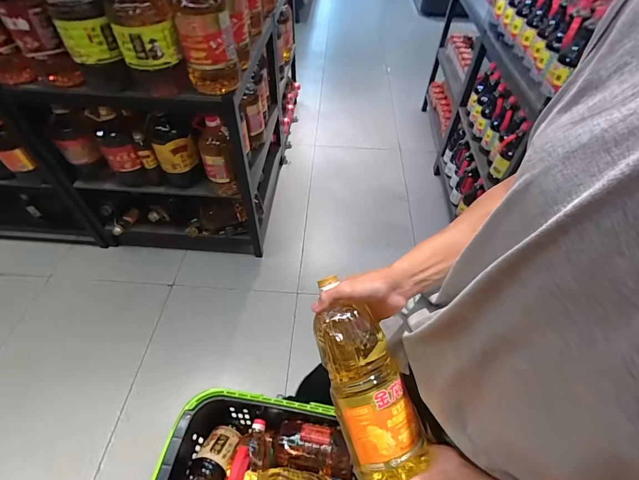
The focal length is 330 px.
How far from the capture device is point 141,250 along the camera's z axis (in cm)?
166.1

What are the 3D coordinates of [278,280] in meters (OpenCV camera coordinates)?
(-0.200, 0.197, 1.599)

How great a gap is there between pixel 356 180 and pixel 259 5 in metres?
1.13

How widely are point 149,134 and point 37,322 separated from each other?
91.1cm

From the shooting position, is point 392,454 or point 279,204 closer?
point 392,454

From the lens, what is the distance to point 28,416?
1.21 m

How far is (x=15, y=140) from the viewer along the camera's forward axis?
1206 mm

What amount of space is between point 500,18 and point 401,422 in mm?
1686

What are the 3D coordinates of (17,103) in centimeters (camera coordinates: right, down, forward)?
(-99.5, -45.0, 108.8)

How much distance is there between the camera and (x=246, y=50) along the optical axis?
45.08 inches

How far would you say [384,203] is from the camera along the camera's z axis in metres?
2.10

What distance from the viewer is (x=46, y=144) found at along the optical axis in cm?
121.3

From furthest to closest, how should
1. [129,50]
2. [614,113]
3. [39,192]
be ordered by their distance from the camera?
[39,192] > [129,50] > [614,113]

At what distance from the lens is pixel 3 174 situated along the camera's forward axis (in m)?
1.33

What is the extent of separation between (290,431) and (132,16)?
115.9cm

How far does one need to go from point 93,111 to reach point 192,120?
360 mm

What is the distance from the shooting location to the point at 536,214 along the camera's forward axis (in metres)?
0.24

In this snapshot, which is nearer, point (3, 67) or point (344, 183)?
point (3, 67)

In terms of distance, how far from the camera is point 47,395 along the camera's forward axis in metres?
1.28

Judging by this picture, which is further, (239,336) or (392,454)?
(239,336)

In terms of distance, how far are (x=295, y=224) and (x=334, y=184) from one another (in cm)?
55.2

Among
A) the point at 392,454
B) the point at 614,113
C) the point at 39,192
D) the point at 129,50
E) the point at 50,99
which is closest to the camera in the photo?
the point at 614,113

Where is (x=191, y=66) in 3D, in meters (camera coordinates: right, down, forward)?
(-0.378, -0.511, 0.973)
